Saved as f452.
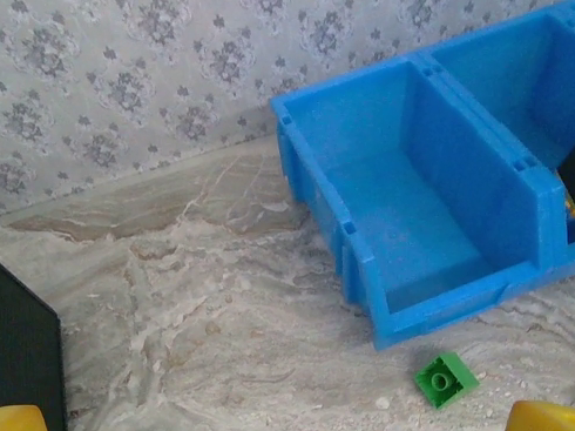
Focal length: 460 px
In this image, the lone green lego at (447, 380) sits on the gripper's right.
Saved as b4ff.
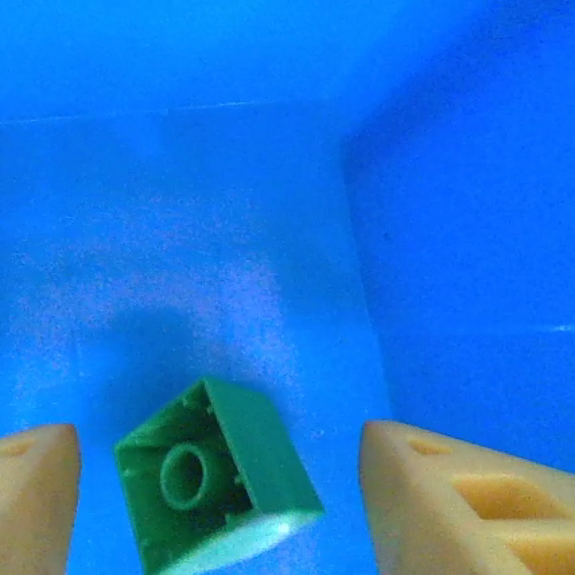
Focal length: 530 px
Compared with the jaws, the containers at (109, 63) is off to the left.
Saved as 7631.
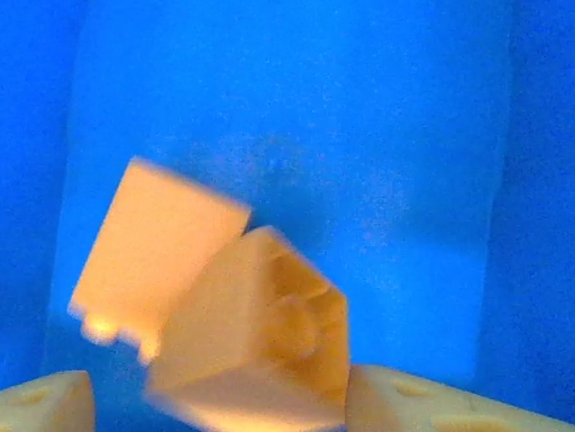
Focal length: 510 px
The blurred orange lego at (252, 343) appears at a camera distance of 3.5 inches.
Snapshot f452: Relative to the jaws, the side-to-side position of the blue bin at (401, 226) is 5.2 inches to the right.
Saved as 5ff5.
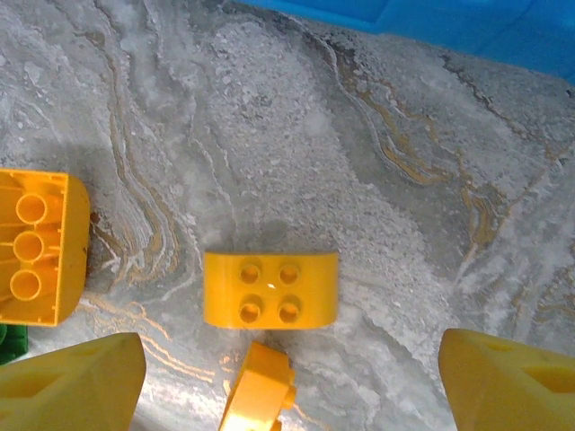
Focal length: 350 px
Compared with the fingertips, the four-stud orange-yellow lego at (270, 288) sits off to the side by 0.3 inches to the left.
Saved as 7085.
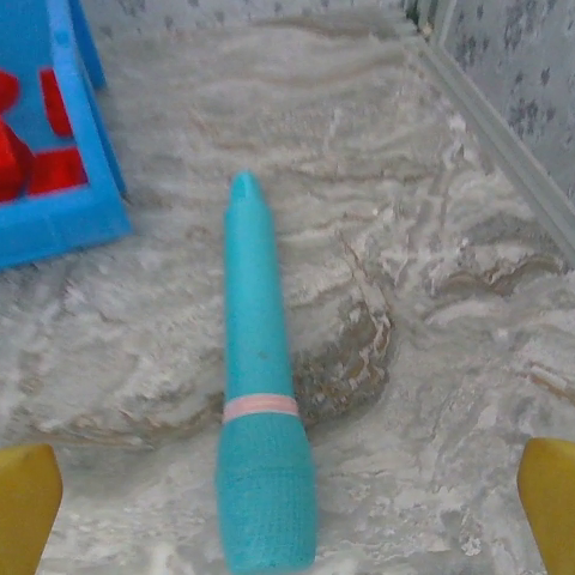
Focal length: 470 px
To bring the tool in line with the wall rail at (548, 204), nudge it right.
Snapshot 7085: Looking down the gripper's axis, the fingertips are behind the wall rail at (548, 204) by 11.2 inches.
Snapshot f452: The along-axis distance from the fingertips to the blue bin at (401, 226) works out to 14.5 inches.
